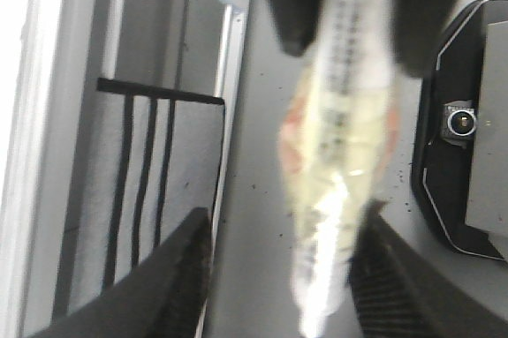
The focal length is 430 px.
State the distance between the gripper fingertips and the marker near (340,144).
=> Looks like 4.7 cm.
